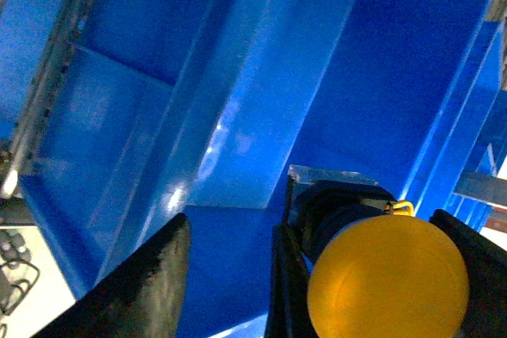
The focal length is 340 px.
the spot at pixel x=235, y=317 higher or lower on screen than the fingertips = lower
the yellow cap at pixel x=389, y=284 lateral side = right
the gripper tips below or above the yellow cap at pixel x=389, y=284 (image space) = above
